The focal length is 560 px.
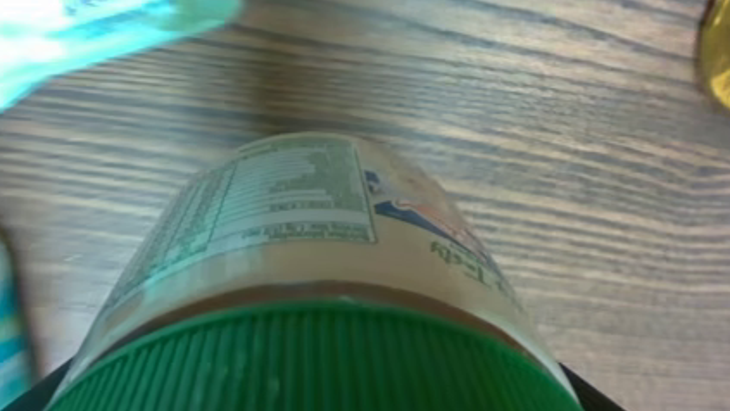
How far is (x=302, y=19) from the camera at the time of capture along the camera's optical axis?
0.147 m

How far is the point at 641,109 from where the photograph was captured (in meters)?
0.165

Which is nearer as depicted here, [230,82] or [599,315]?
[230,82]

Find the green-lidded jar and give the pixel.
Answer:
(301,239)

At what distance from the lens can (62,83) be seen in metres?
0.147

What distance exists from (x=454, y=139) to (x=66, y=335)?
136 millimetres

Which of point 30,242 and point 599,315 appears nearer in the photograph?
point 30,242

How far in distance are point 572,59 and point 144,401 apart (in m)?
0.144

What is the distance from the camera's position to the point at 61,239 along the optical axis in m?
0.163

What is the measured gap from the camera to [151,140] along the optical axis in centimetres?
15.5

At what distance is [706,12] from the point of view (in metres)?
0.157

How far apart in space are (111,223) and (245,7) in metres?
0.075

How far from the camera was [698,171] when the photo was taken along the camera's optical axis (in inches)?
6.87

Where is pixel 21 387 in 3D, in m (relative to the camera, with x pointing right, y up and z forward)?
(-0.105, -0.056, 0.166)

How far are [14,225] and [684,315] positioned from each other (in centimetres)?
21.5

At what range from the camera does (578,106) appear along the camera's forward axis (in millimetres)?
163

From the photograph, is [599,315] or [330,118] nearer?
[330,118]

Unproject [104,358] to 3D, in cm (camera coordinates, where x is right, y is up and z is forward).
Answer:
(-2.9, -1.7, 6.2)
